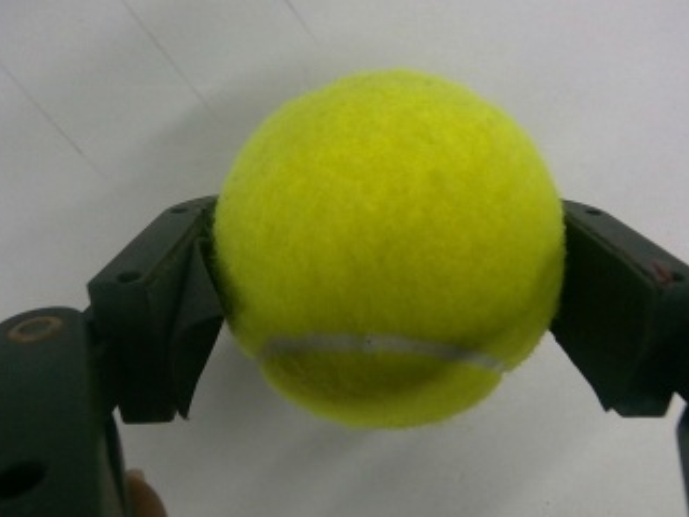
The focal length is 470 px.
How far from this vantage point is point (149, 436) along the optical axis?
12.6 centimetres

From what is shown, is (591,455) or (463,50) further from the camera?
(591,455)

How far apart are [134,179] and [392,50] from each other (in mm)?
72

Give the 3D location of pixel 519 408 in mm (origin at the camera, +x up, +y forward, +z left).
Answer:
(-47, 144, -55)

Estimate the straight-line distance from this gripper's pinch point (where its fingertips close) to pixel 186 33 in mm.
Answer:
66

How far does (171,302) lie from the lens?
0.236 feet

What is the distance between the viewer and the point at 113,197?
11.4cm

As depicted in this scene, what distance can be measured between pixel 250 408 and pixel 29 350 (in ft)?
0.249

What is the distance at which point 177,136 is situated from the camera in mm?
114

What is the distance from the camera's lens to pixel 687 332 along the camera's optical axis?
0.220ft

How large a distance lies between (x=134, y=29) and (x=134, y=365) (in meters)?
0.081

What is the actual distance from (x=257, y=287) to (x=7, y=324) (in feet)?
0.118

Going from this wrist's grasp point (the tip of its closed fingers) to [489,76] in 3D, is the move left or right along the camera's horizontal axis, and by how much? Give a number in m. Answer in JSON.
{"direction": "right", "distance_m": 0.031}

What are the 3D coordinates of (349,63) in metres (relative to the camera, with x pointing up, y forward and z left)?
(0.049, 0.117, -0.001)

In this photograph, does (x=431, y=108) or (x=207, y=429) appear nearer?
(x=431, y=108)

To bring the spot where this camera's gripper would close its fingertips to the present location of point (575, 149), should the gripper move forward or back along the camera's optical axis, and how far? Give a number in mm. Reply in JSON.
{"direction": "forward", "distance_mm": 23}

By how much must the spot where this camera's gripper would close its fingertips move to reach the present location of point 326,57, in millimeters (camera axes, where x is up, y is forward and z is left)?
(46, 9, 12)

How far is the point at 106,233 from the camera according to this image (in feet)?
0.379

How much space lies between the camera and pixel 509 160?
65 millimetres

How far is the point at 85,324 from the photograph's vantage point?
2.68 inches

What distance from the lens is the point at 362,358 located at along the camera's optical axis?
0.065 m

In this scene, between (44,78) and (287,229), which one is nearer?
(287,229)

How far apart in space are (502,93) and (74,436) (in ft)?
0.399

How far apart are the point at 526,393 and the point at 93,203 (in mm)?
132

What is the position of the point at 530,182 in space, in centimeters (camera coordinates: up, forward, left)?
(1.1, 6.7, -2.7)

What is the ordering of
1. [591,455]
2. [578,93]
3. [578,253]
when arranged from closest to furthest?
1. [578,253]
2. [578,93]
3. [591,455]

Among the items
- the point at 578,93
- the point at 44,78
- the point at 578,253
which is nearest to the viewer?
the point at 578,253
